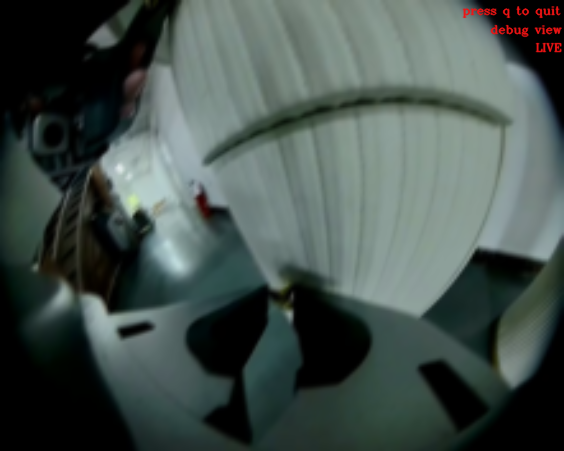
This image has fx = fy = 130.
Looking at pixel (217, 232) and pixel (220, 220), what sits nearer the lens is pixel (217, 232).
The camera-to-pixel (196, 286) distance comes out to 25.9 inches.
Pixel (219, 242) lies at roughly 39.4 inches from the camera.
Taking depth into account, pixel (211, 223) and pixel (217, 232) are 11.0 inches apart.
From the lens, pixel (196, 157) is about 50.4 inches away.
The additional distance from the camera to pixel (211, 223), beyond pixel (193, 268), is 22.8 inches.
